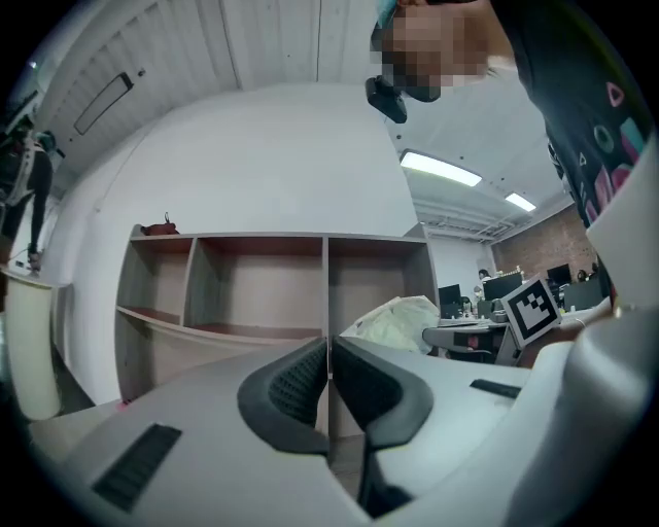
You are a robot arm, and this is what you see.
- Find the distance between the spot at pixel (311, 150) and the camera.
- 60.7 centimeters from the camera.
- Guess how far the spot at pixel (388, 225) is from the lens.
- About 52.2 centimeters from the camera.
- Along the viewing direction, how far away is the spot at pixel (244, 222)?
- I'd say 47.5 centimeters.
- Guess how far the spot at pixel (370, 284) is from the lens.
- Close to 45.1 centimeters.
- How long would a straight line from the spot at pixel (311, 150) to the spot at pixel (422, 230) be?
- Straight line: 57.8 centimeters.
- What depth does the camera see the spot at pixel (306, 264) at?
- Roughly 44.8 centimeters.
